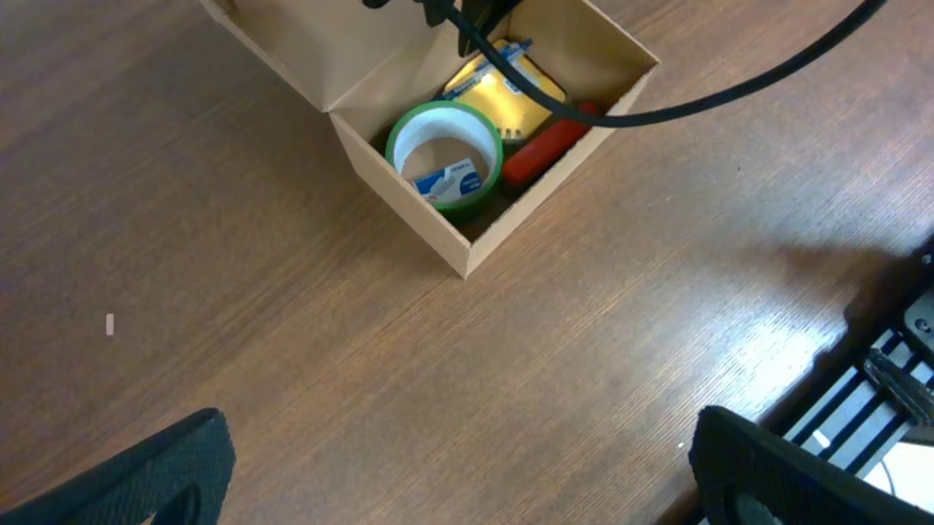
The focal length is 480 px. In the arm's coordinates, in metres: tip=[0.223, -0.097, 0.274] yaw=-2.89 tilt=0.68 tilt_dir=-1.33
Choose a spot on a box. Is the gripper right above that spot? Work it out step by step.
Box: pixel (361, 57)
Going straight down, the gripper lands at: (461, 387)
Gap right in the image ~ -0.073 m
Gap up in the image ~ 0.222 m
Image right, in the arm's axes = (cos(yaw), sin(yaw)) = (cos(-2.89), sin(-2.89)) = (-0.969, -0.249)
Image up, in the arm's axes = (-sin(yaw), cos(yaw)) = (0.249, -0.969)
Move = gap right * image right + gap up * image up = -0.073 * (-0.969, -0.249) + 0.222 * (0.249, -0.969) = (0.126, -0.197) m
Target = tip + move = (0.223, -0.097) + (0.126, -0.197) = (0.349, -0.294) m
Length of the move = sqrt(0.126**2 + (-0.197)**2) = 0.234 m
Lined up (within 0.02 m)? 0.234 >= 0.02, so no
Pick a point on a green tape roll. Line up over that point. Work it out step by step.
Green tape roll: pixel (442, 118)
Going straight down, the gripper lands at: (461, 387)
Gap right in the image ~ -0.019 m
Gap up in the image ~ 0.212 m
Image right, in the arm's axes = (cos(yaw), sin(yaw)) = (cos(-2.89), sin(-2.89)) = (-0.969, -0.249)
Image up, in the arm's axes = (-sin(yaw), cos(yaw)) = (0.249, -0.969)
Move = gap right * image right + gap up * image up = -0.019 * (-0.969, -0.249) + 0.212 * (0.249, -0.969) = (0.071, -0.201) m
Target = tip + move = (0.223, -0.097) + (0.071, -0.201) = (0.294, -0.298) m
Length of the move = sqrt(0.071**2 + (-0.201)**2) = 0.213 m
Lined up before moving (within 0.02 m)? 0.213 >= 0.02, so no
